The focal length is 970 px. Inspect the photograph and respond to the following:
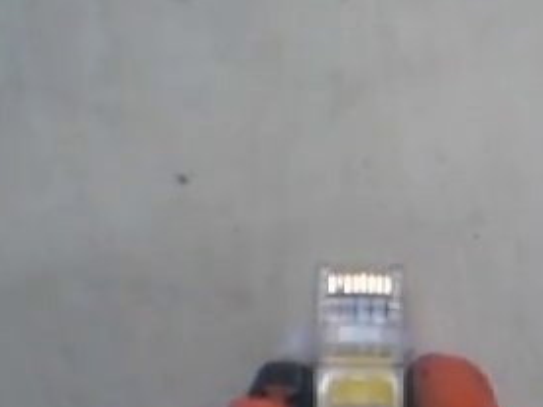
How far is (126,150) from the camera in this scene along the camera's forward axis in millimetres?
137

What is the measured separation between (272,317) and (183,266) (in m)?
0.015

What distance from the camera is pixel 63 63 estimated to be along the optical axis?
0.136m

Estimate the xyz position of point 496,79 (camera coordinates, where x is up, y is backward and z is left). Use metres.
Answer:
(0.018, -0.136, -0.032)

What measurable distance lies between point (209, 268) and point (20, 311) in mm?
26

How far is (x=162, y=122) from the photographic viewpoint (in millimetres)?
136

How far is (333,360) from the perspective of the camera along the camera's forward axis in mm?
117

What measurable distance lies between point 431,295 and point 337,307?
0.93 inches

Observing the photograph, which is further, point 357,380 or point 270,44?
point 270,44

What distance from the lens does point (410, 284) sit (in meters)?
0.139

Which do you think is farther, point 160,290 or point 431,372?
point 160,290

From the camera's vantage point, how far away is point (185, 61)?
13.5cm

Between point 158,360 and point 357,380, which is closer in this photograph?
point 357,380

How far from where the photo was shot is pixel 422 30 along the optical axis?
0.442 ft

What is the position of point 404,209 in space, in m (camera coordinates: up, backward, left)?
(-0.001, -0.138, -0.019)

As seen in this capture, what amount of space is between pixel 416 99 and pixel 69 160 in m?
0.049

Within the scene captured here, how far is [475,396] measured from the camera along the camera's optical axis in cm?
10.7

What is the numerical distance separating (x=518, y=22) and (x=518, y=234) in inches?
1.20

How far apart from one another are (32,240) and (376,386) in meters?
0.054

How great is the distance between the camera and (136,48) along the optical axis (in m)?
0.135

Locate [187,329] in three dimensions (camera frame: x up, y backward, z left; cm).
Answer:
(-1.8, -14.0, 1.2)
